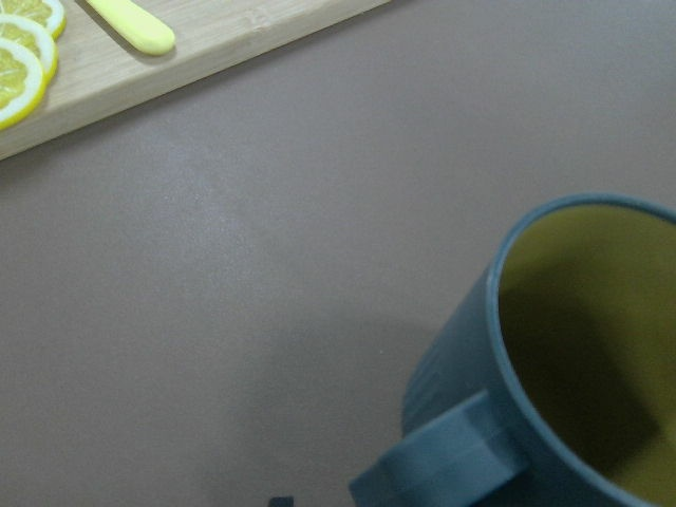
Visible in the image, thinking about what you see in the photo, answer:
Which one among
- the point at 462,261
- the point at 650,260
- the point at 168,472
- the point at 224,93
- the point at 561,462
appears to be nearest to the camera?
the point at 561,462

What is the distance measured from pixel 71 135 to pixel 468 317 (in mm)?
214

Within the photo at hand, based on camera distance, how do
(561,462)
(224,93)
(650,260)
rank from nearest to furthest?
(561,462), (650,260), (224,93)

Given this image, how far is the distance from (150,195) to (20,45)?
0.312 ft

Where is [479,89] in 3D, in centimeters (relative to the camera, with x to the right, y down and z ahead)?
(8.6, -10.3, 30.1)

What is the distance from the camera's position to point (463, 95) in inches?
11.65

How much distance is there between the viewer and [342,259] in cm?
22.6

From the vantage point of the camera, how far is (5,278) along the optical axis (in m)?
0.200

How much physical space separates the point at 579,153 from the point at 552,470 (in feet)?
0.747

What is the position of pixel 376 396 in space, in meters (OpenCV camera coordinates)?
(0.015, 0.056, 0.195)

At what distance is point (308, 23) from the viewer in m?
0.299

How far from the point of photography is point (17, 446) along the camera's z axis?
0.557 feet

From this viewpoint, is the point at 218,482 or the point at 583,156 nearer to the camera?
the point at 218,482

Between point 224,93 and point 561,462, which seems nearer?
point 561,462

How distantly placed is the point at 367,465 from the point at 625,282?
11.0 cm

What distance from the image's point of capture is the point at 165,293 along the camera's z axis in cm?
20.6

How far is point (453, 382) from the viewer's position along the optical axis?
13.5 centimetres

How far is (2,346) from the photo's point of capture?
0.610ft

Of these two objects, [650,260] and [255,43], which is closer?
[650,260]

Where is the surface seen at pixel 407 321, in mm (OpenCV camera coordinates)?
(30, 28, 214)

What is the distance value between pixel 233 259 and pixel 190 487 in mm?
93

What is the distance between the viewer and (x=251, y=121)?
0.861 ft

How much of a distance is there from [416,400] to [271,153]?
145mm
